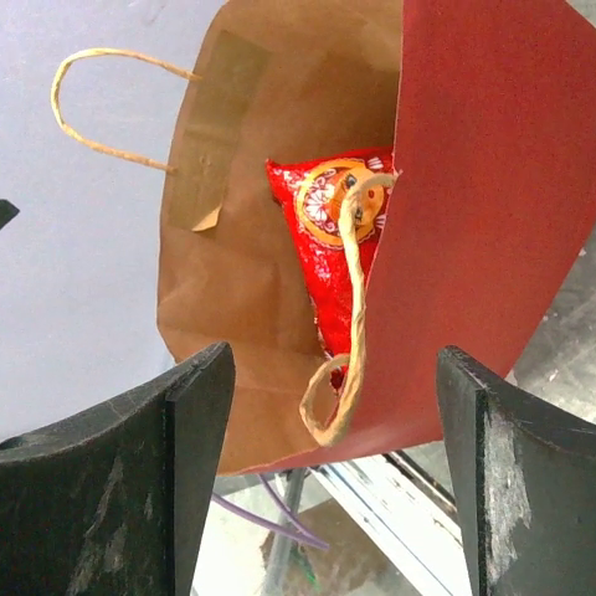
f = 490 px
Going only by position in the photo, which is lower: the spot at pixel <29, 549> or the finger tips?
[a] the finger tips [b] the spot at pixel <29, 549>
[b]
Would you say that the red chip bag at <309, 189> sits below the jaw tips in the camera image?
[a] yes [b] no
[b]
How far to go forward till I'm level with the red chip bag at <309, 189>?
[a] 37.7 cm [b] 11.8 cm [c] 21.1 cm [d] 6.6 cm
[c]
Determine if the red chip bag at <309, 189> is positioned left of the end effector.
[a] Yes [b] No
[a]
